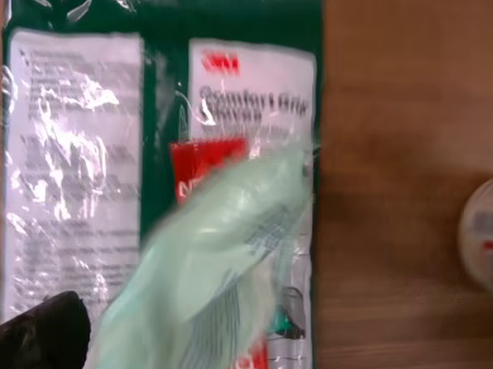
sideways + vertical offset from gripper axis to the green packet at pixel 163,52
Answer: left by 6.2 centimetres and up by 3.9 centimetres
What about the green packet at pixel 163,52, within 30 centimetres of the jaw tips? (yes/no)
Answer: yes
